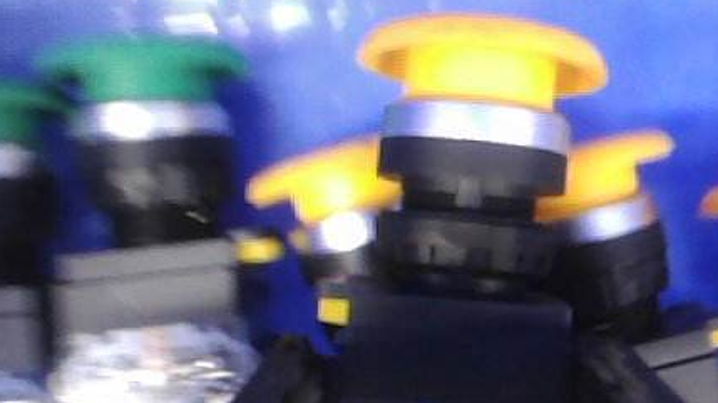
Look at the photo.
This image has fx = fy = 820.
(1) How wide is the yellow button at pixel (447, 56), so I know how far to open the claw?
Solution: 1.3 centimeters
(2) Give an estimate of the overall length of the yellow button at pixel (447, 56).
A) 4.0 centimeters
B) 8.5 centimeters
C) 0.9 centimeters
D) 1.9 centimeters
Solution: A
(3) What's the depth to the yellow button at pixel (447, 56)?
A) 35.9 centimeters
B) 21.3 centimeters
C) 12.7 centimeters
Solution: C
